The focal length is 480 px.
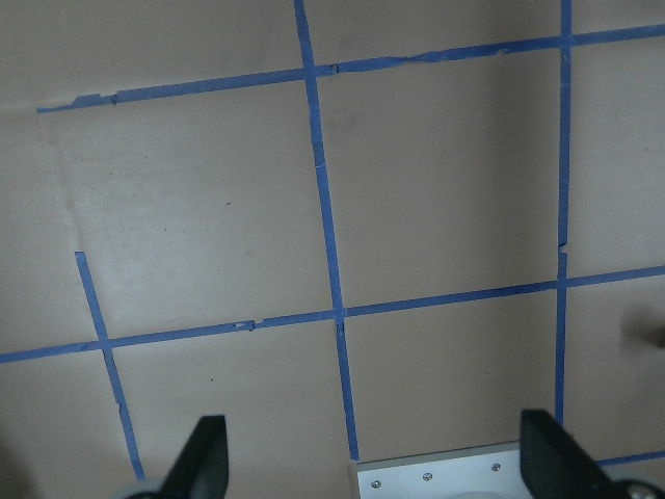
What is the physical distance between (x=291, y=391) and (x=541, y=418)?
426mm

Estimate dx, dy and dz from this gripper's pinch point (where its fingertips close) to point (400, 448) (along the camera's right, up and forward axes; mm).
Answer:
(65, -174, 404)

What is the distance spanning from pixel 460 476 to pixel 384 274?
0.880 feet

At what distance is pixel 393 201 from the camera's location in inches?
18.90

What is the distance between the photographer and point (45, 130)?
0.444 meters

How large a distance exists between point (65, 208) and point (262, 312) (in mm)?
215

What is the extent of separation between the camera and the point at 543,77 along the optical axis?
454 mm

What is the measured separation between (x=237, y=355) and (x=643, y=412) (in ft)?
1.570

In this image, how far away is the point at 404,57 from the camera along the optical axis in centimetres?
44.3

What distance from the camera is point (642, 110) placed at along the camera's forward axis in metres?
0.468

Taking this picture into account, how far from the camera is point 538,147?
1.551ft

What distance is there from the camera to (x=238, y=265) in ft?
1.610

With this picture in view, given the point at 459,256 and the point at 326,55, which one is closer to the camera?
the point at 326,55

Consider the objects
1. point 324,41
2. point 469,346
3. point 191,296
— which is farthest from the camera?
point 469,346

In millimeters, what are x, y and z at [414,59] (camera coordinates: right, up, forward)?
(73, 174, 444)

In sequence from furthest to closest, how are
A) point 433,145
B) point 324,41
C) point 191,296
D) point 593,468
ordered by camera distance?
1. point 191,296
2. point 433,145
3. point 324,41
4. point 593,468

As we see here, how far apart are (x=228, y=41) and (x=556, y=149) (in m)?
0.328

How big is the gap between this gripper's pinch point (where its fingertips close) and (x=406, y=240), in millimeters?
345

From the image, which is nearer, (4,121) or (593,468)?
(593,468)

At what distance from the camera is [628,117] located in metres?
0.469

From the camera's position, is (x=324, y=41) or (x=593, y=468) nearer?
(x=593, y=468)

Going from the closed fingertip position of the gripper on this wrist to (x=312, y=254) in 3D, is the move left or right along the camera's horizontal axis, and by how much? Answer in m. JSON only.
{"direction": "left", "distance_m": 0.035}

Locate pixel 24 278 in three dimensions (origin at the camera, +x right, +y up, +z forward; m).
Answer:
(-0.311, -0.029, 0.483)

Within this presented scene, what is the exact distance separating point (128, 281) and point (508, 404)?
0.439 m

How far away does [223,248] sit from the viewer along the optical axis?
0.485 meters

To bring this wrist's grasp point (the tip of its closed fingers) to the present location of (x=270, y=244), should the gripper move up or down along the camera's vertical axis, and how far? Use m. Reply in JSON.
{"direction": "up", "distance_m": 0.062}

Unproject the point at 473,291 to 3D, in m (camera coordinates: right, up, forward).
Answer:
(0.147, -0.045, 0.513)
